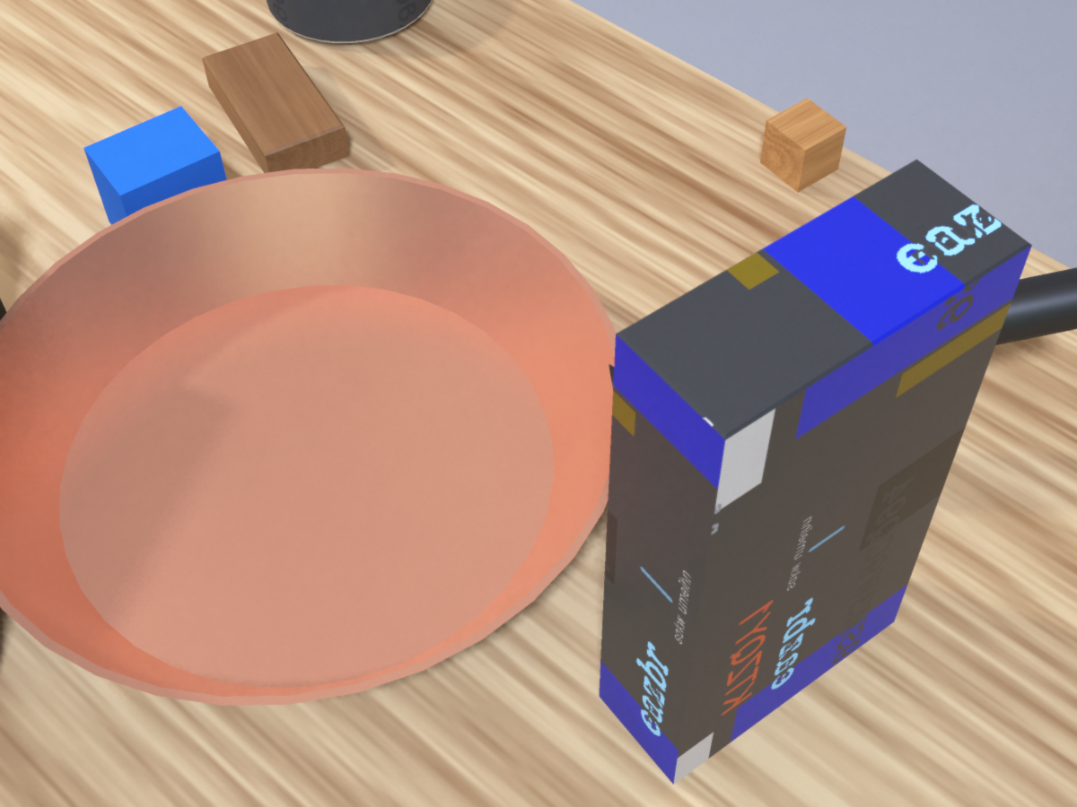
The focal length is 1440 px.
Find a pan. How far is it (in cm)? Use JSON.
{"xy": [309, 434], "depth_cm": 55.4}
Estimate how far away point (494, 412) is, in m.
0.56
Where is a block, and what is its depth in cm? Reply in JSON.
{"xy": [275, 106], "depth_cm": 65.0}
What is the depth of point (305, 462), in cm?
54.5
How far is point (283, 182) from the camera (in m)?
0.58
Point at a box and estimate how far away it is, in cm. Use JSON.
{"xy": [789, 455], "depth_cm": 34.8}
